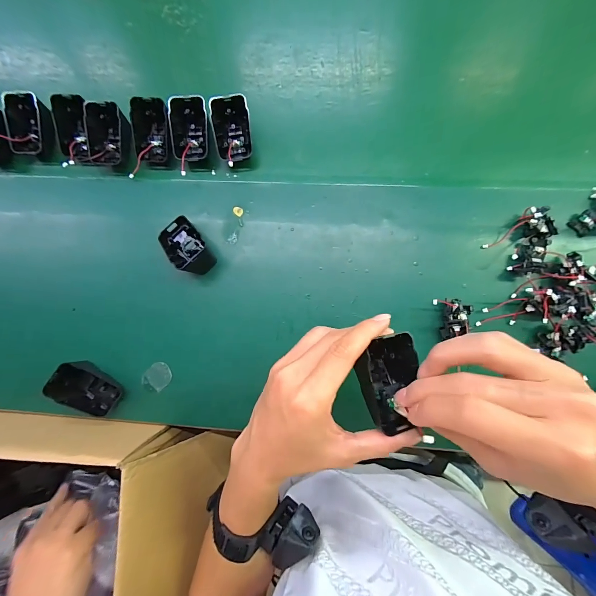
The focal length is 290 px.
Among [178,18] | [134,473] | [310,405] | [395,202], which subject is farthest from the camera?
[178,18]

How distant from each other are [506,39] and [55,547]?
1327 millimetres

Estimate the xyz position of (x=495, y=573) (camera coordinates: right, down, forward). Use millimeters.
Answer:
(160, 223, 240)

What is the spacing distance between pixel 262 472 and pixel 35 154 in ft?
1.50

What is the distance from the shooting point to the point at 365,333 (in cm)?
20.6

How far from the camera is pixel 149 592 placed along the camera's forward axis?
281mm

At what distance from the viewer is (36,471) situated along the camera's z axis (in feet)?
1.26

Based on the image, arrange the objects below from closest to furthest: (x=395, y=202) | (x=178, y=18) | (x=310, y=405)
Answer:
(x=310, y=405), (x=395, y=202), (x=178, y=18)

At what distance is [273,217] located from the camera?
1.167ft

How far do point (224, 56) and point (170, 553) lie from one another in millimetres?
587

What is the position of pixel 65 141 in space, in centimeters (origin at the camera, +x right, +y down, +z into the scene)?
(-29.1, -19.6, 36.6)

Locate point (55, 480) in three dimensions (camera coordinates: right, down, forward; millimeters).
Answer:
(-332, 249, 402)

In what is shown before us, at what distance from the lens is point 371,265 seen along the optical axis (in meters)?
0.34

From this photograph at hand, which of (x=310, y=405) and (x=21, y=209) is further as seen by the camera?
(x=21, y=209)

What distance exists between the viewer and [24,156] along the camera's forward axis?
1.242ft

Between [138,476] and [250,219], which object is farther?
[250,219]

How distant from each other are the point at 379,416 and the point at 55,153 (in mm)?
483

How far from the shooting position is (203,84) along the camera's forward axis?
37.6 centimetres

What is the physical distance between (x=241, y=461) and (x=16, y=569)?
28.9 centimetres

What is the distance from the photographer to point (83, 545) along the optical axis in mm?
325

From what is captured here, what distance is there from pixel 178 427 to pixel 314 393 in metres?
0.26

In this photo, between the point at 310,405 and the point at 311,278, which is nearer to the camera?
the point at 310,405

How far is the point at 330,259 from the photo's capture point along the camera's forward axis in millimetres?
346
